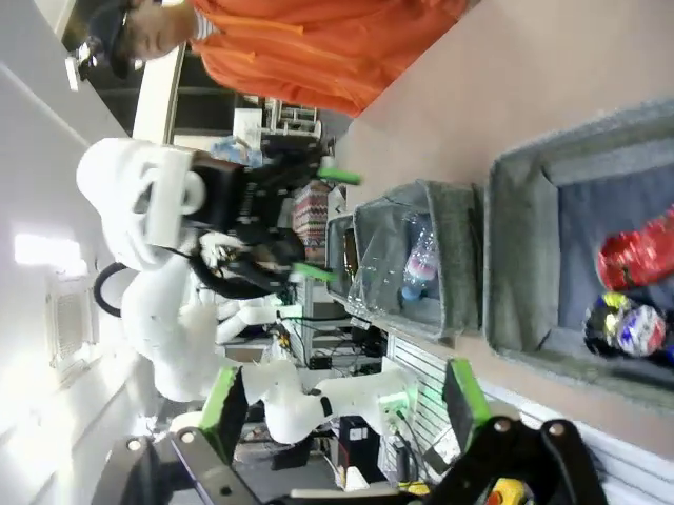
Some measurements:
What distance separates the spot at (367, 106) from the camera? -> 1.011 meters.
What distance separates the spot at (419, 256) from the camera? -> 0.620 meters.
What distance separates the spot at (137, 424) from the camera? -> 3.873 meters.
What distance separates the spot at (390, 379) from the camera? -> 1.010 meters.
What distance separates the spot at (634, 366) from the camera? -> 0.265 meters.
